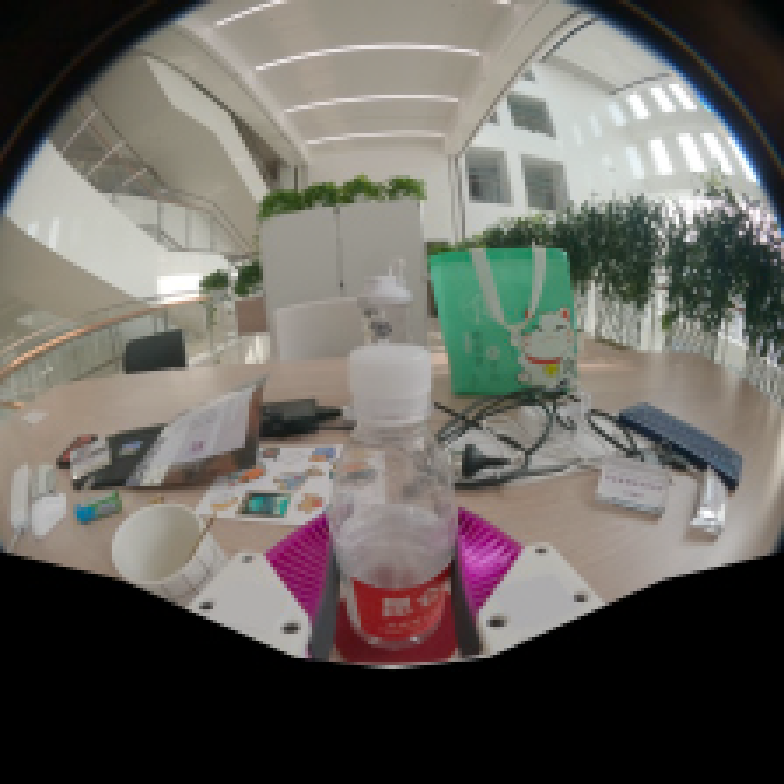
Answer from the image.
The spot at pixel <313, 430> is 0.000 metres above the table.
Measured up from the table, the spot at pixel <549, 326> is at 0.131 metres.
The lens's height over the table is 0.200 metres.
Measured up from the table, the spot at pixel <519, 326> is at 0.128 metres.
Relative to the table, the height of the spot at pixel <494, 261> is 0.231 metres.
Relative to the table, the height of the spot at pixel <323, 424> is 0.000 metres.
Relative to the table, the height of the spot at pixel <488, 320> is 0.136 metres.
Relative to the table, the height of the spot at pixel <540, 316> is 0.145 metres.
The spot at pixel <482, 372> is 0.046 metres above the table.
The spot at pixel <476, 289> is 0.185 metres above the table.
